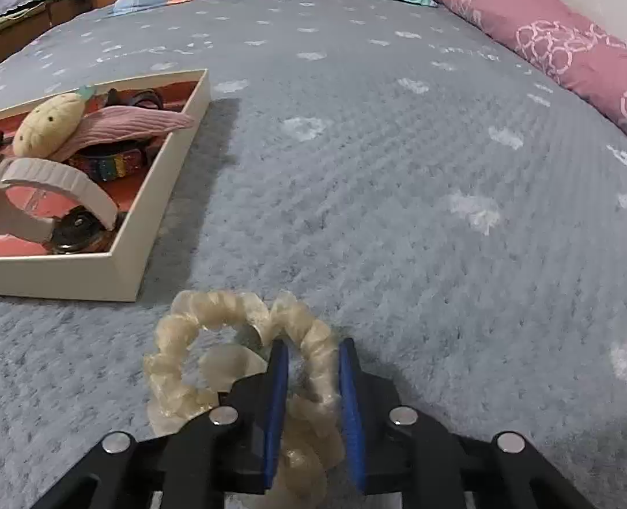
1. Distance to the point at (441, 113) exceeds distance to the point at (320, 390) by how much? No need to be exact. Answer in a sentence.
Relative to the camera, the point at (441, 113) is deeper than the point at (320, 390) by 19 cm.
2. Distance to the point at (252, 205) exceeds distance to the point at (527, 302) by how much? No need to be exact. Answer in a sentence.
Relative to the camera, the point at (252, 205) is deeper than the point at (527, 302) by 4 cm.
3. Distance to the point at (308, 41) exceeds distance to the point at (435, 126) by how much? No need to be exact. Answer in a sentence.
Relative to the camera, the point at (308, 41) is deeper than the point at (435, 126) by 21 cm.
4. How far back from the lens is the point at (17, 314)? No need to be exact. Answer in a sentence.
The distance between the lens and the point at (17, 314) is 14 cm.
